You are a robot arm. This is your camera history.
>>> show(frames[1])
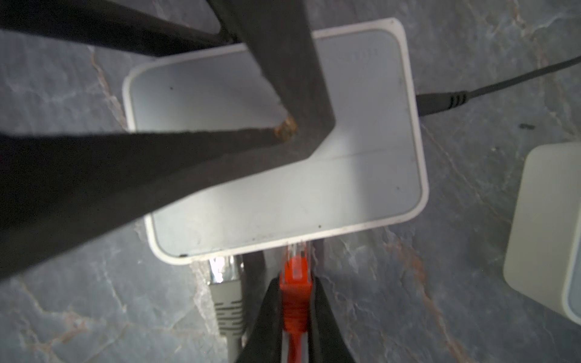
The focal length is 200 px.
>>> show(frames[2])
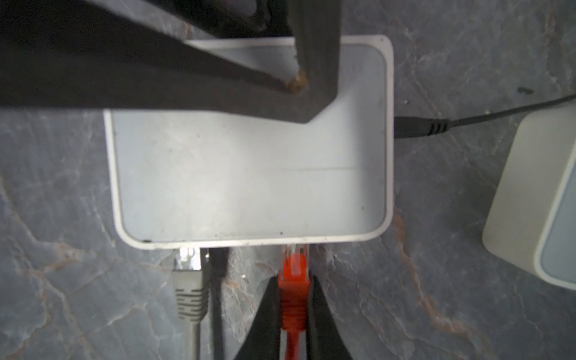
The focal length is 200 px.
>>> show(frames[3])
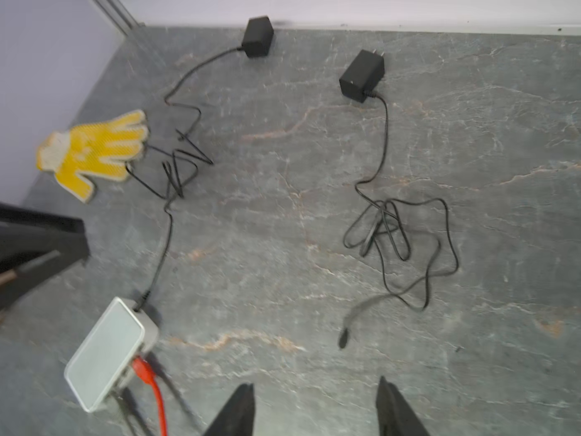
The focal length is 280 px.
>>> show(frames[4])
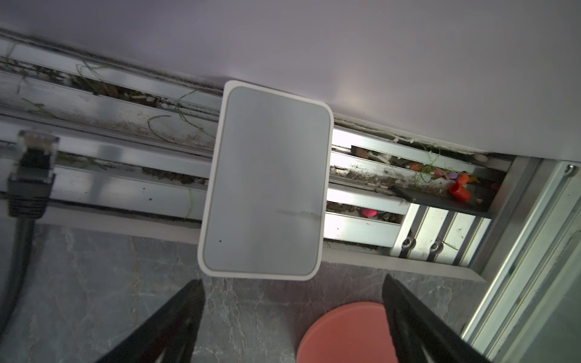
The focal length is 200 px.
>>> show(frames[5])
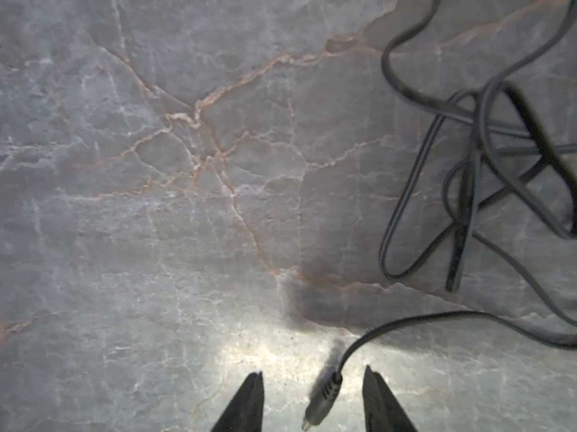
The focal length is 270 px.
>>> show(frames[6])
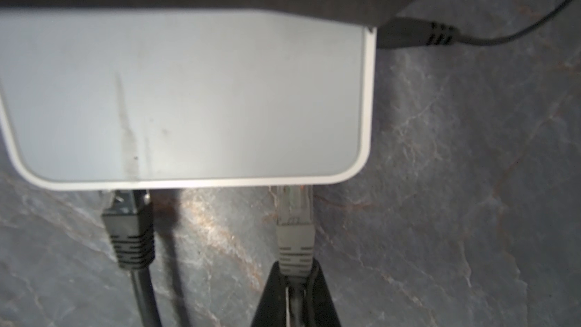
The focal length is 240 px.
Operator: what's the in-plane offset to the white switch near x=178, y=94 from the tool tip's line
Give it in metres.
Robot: Left 0.030 m, up 0.069 m.
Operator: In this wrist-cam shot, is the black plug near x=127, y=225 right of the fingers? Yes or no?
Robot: No.
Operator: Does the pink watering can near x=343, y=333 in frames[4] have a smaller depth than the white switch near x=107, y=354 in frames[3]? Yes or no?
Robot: Yes.
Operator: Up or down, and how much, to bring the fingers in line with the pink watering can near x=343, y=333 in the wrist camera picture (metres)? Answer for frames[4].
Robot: Down 0.090 m.
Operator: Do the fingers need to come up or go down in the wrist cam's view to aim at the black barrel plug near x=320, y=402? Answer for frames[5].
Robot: Down.
